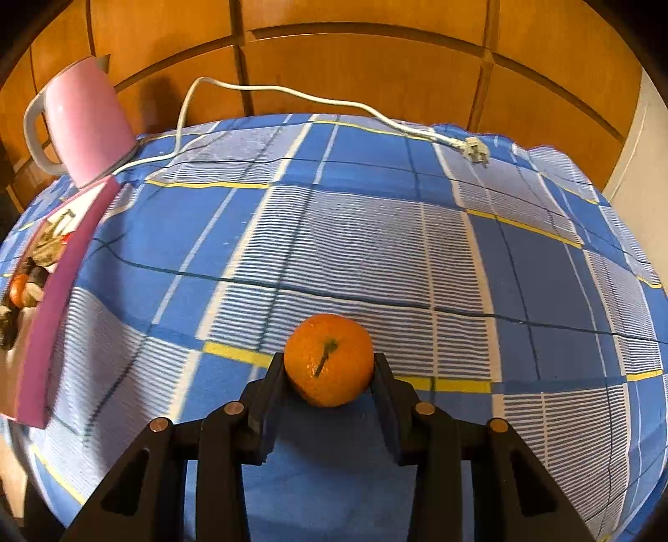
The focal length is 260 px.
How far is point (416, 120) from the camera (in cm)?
32.8
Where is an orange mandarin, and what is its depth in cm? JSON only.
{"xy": [328, 359], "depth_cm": 9.6}
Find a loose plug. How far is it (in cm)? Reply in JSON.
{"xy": [473, 146], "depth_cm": 24.2}
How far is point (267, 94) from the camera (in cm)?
32.5
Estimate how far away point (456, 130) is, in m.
0.31
